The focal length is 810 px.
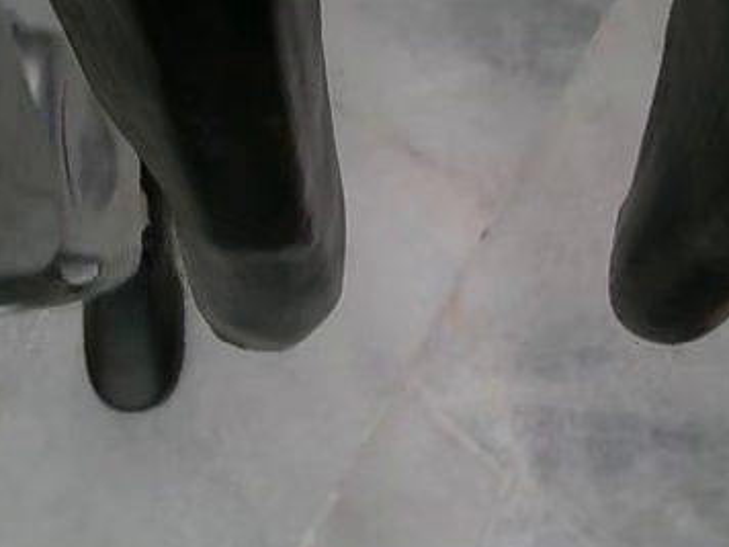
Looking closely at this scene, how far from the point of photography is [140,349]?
56.7 centimetres

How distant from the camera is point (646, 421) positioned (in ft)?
1.953

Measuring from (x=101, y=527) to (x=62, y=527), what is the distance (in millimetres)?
27

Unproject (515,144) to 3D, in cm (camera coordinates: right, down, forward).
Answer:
(11.7, -9.9, 62.8)

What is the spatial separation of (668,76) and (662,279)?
0.022 m

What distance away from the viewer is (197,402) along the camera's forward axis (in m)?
0.591

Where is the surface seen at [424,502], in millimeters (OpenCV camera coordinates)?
(44, 167, 582)

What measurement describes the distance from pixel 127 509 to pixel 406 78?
0.380 meters

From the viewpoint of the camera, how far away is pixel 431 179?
0.623 metres

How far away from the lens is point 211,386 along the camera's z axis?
0.593 metres

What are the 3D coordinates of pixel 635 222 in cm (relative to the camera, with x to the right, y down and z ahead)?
(3.0, -0.6, 9.0)

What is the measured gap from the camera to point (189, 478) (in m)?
0.582

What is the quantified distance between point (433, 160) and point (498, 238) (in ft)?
0.256

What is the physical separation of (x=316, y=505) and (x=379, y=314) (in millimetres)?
146

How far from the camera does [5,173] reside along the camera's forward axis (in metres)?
0.211

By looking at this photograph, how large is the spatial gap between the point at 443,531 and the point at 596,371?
16.5cm

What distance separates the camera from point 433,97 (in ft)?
2.077

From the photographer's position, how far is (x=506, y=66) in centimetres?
63.8
